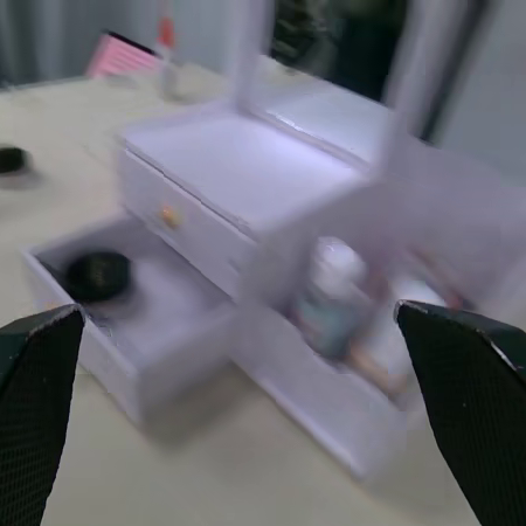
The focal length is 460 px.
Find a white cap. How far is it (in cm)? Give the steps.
Location: (339, 268)
Opposite edges: (315, 251), (354, 285)
Apparent span = √((354 − 315)² + (285 − 251)²) = 52 px
Physical span ≈ 3.0 cm
Distance = focal length × physical span / apparent span = 460 × 3.0 / 52 = 26.5 cm
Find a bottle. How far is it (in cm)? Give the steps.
Location: (332, 304)
Opposite edges: (304, 288), (365, 311)
Apparent span = √((365 − 304)² + (311 − 288)²) = 65 px
Physical span ≈ 3.9 cm
Distance = focal length × physical span / apparent span = 460 × 3.9 / 65 = 27.6 cm
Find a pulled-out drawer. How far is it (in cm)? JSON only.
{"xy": [181, 341], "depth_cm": 28.4}
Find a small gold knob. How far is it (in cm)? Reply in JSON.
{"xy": [168, 215], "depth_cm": 33.1}
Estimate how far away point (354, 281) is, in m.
0.267
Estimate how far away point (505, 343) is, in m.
0.071
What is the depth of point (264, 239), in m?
0.273
